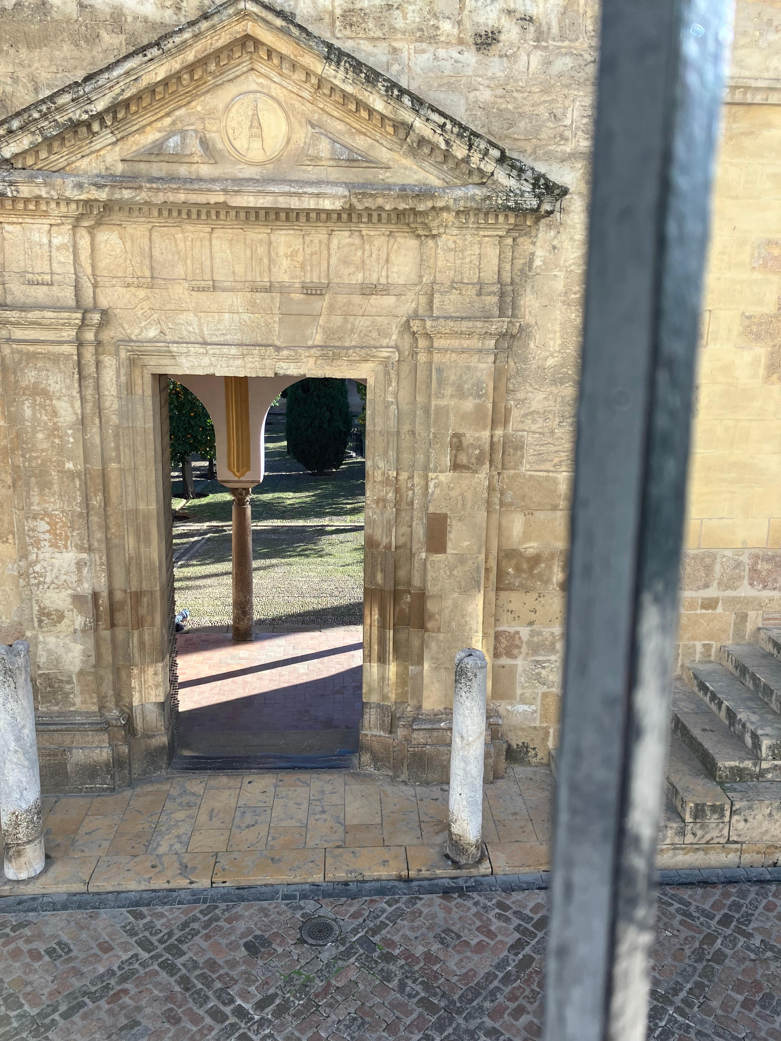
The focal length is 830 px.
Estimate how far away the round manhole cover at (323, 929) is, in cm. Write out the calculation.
Endpoints: (299, 930), (341, 930)
True size ≈ 26.0 cm
Size in pixels = 341 - 299 = 42 px
Distance = focal length × true size / size in pixels = 830 × 26.0 / 42 = 513.8 cm
